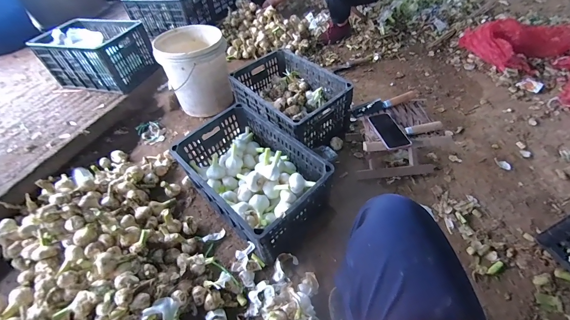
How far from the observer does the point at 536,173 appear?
927mm

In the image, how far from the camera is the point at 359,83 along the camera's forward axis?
139.4 cm

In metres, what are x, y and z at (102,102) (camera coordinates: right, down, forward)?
(-0.850, -0.270, 1.226)

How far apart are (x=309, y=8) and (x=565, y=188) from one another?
208.9 cm

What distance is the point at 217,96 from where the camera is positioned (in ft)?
3.958

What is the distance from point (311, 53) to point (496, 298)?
1.434 metres

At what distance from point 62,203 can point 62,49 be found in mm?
783

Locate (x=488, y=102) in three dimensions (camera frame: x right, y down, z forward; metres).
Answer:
(0.949, -0.270, 1.225)

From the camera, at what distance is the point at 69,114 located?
3.808 feet

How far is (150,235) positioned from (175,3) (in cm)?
137.8

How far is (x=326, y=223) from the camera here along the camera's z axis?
893 millimetres

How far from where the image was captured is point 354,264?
443mm

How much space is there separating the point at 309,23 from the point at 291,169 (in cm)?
141.3

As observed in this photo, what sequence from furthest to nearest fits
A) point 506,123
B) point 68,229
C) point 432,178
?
point 506,123, point 432,178, point 68,229

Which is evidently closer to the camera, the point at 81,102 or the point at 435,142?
the point at 435,142

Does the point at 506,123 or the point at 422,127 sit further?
the point at 506,123

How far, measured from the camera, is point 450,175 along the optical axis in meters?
0.960

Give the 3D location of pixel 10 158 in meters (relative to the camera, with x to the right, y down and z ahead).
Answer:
(-1.038, -0.007, 0.993)

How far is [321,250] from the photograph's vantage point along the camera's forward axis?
84.3cm

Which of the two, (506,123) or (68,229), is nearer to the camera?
(68,229)

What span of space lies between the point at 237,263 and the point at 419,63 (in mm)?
1449

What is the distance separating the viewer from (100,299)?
662 mm

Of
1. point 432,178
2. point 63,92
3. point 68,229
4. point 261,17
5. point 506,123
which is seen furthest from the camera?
point 261,17
